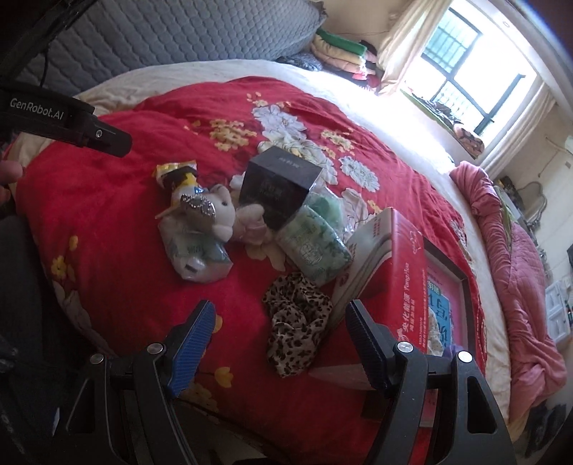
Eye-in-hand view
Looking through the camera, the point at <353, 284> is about 7.9 inches away.
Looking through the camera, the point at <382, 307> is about 5.9 inches away.
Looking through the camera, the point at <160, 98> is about 12.9 inches away.
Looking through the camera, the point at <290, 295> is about 8.5 inches away.
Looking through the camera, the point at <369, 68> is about 63.6 inches away.
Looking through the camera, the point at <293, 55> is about 43.8 inches away.
